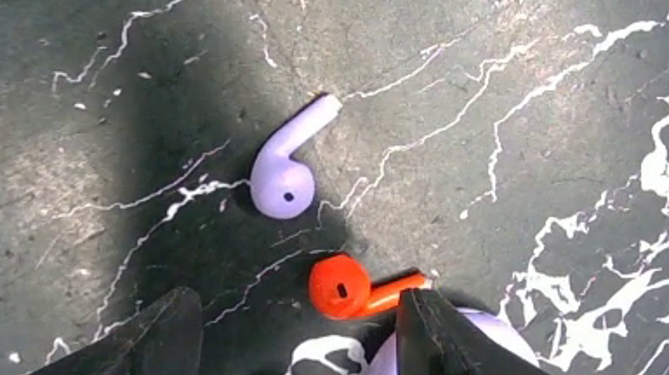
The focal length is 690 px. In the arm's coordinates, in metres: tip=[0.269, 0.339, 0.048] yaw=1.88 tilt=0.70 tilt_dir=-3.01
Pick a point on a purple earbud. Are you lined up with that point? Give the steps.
Purple earbud: pixel (282, 181)
Going straight down, the gripper lands at: (282, 263)
Offset right in the image ≈ -0.001 m
Offset up in the image ≈ 0.023 m
Image right, in the arm's axes = (cos(yaw), sin(yaw)) = (cos(1.88), sin(1.88)) = (-0.304, 0.953)
Image up, in the arm's axes = (-sin(yaw), cos(yaw)) = (-0.953, -0.304)
Move = offset right × image right + offset up × image up = -0.001 × (-0.304, 0.953) + 0.023 × (-0.953, -0.304) = (-0.022, -0.008) m
Goal = tip + move = (0.269, 0.339) + (-0.022, -0.008) = (0.247, 0.331) m
Distance to move = √((-0.022)² + (-0.008)²) = 0.023 m
Lined up (within 0.02 m)? 0.023 ≥ 0.02, so no
